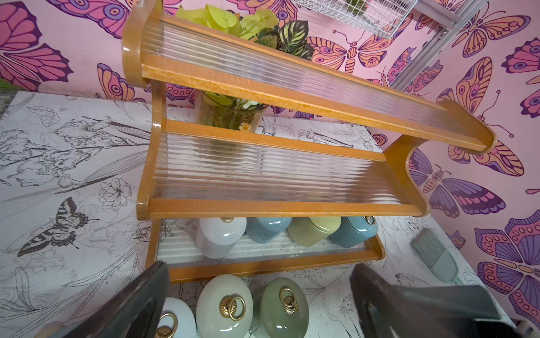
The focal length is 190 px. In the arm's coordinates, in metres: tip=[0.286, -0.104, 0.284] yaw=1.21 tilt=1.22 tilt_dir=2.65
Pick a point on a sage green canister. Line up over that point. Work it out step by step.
Sage green canister: at (280, 302)
Where the gripper would land: (210, 315)
Offset right in the image ≈ 0.091 m
Offset up in the image ≈ 0.016 m
Image right, in the arm's axes = (cos(yaw), sin(yaw)) = (cos(1.21), sin(1.21)) = (0.353, 0.936)
Image up, in the arm's axes = (-sin(yaw), cos(yaw)) = (-0.936, 0.353)
Move = offset right × image right + offset up × image up = 0.091 × (0.353, 0.936) + 0.016 × (-0.936, 0.353) = (0.017, 0.091) m
Target = tip + move = (0.286, -0.104) + (0.017, 0.091) = (0.303, -0.013) m
Length of the move = √(0.017² + 0.091²) = 0.093 m
Lined up before moving (within 0.02 m)? 0.093 ≥ 0.02, so no
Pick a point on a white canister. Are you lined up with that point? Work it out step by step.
White canister: at (224, 311)
Where the gripper would land: (210, 315)
Offset right in the image ≈ 0.015 m
Offset up in the image ≈ 0.005 m
Image right, in the arm's axes = (cos(yaw), sin(yaw)) = (cos(1.21), sin(1.21)) = (0.353, 0.936)
Image up, in the arm's axes = (-sin(yaw), cos(yaw)) = (-0.936, 0.353)
Move = offset right × image right + offset up × image up = 0.015 × (0.353, 0.936) + 0.005 × (-0.936, 0.353) = (0.001, 0.016) m
Target = tip + move = (0.286, -0.104) + (0.001, 0.016) = (0.287, -0.088) m
Length of the move = √(0.001² + 0.016²) = 0.016 m
Lined up (within 0.02 m)? 0.016 < 0.02, so yes
